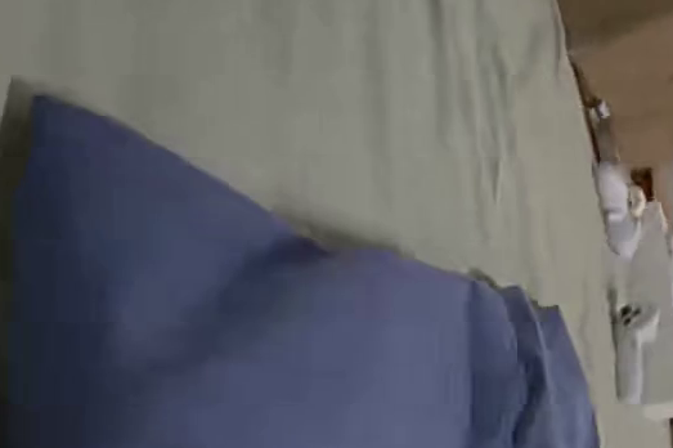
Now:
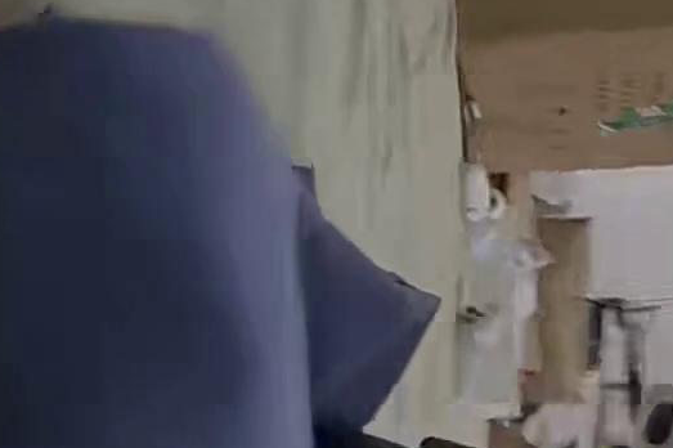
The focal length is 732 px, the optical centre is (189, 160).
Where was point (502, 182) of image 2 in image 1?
[645, 177]
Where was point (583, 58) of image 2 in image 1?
out of view
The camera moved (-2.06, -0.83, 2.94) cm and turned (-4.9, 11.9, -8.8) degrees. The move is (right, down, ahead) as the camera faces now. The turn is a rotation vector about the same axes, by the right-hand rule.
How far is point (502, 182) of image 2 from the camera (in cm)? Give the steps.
Match in image 1: (645, 177)
Lens distortion: too large to triangulate
Estimated depth ≈ 135.3 cm
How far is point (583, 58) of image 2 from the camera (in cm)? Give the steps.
Match in image 1: out of view, so can't triangulate
Estimated depth ≈ 88.9 cm
